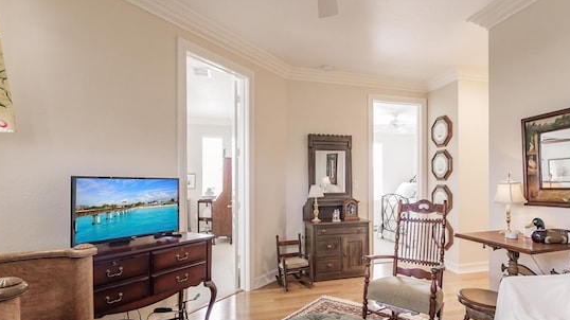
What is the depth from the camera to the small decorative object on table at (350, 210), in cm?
460.5
